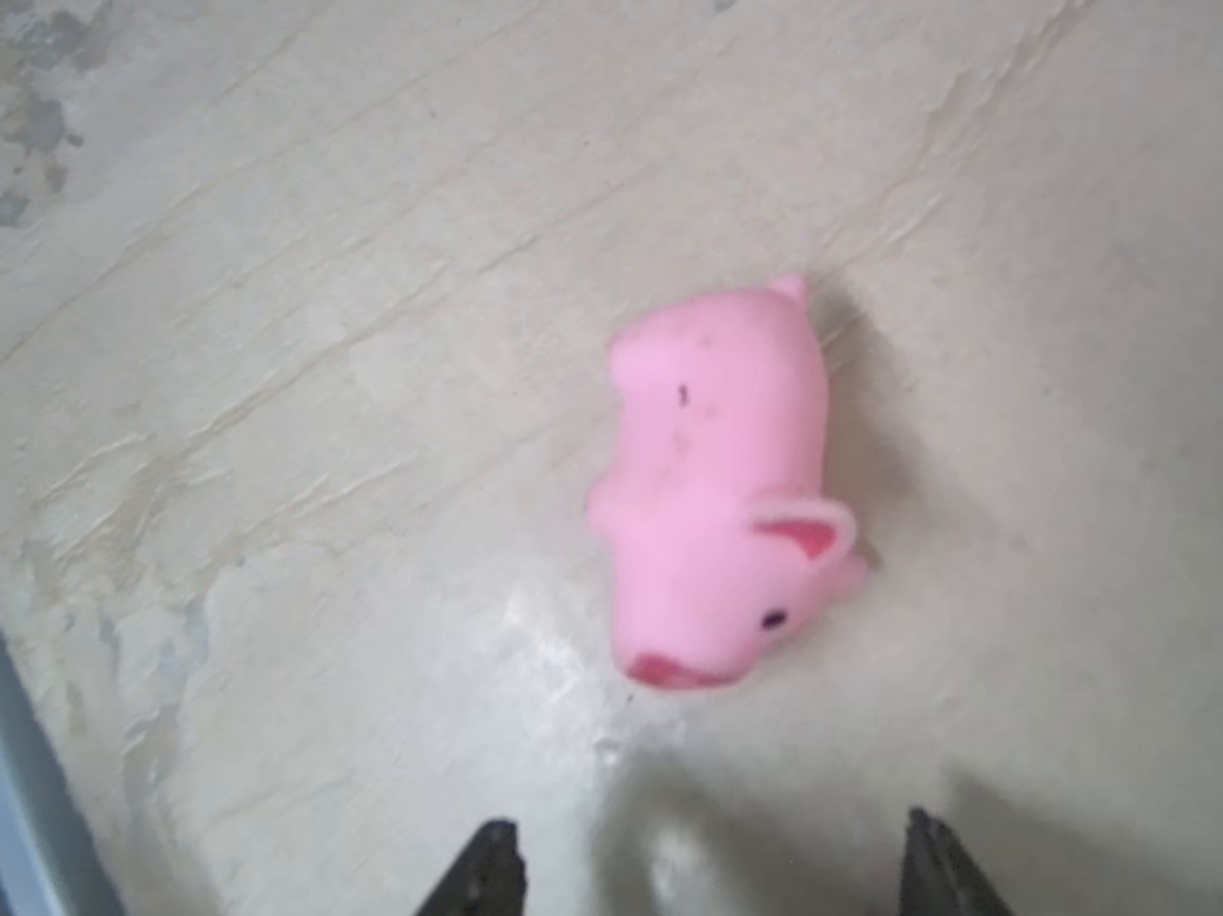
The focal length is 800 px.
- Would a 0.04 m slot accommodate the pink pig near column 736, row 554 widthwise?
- Yes
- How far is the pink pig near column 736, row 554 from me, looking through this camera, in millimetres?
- 87 mm
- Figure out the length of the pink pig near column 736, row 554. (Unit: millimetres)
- 42 mm
